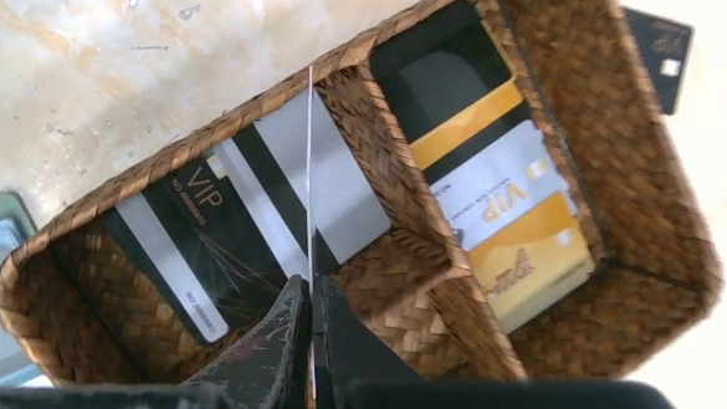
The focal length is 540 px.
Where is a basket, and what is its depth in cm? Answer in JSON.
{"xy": [93, 325], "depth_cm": 24.4}
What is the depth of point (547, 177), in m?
0.296
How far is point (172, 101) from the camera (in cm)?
25.9
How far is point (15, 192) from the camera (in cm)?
24.9
